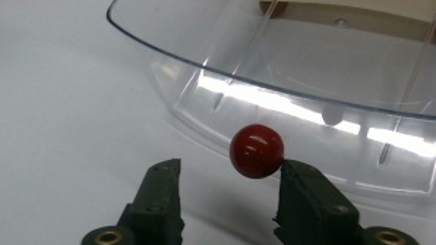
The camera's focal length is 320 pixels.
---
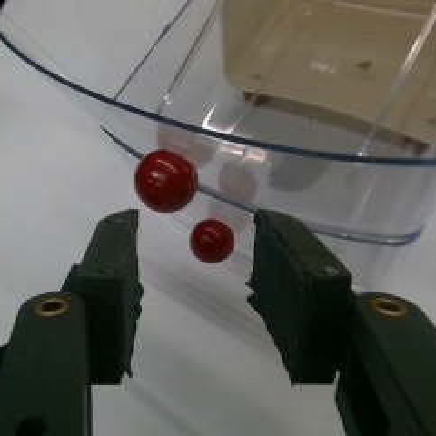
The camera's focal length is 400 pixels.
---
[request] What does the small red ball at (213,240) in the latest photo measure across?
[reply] Maybe 0.7 in.
